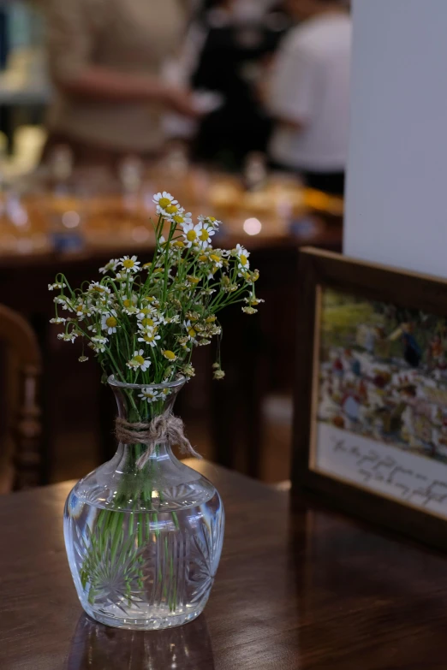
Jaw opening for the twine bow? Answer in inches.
Approx. 1.8 inches.
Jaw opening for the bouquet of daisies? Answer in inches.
Approx. 4.7 inches.
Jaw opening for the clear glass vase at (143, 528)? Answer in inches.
Approx. 3.9 inches.
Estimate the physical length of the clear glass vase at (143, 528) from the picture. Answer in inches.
Approx. 6.0 inches.
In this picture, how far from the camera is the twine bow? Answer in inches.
Approx. 39.6 inches.
